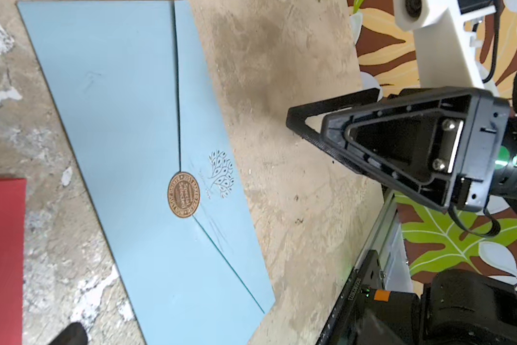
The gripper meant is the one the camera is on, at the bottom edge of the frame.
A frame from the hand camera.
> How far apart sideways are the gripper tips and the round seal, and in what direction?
left: 0.027m
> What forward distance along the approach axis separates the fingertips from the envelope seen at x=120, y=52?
0.118m
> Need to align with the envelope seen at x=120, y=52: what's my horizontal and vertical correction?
left: 0.058m; up: 0.054m
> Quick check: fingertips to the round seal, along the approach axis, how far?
0.110m
